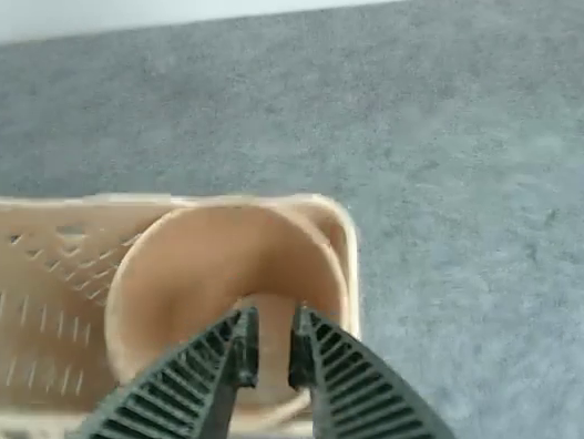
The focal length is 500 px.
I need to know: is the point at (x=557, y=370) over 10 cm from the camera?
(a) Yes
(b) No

a

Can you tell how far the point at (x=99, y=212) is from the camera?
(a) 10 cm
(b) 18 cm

b

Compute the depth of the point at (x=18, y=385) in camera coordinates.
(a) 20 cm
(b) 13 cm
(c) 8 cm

a

